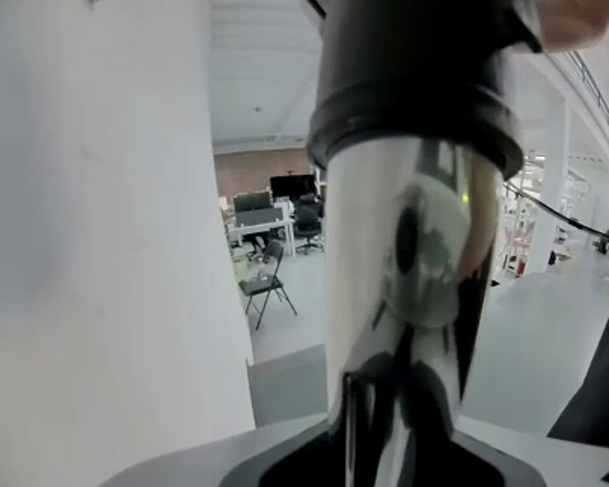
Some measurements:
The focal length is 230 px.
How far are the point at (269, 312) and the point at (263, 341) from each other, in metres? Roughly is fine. Around 0.5m
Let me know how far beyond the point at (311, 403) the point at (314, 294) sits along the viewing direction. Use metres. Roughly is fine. Around 2.0m
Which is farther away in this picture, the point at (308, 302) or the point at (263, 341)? The point at (308, 302)
